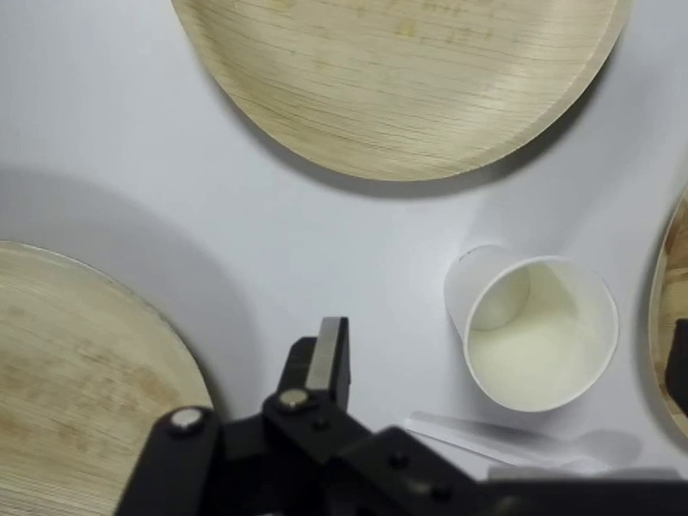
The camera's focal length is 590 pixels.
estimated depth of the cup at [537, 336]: 35.0 cm
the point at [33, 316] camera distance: 34.1 cm
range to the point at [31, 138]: 32.3 cm
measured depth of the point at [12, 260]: 31.7 cm
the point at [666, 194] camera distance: 36.0 cm
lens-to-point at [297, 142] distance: 31.3 cm
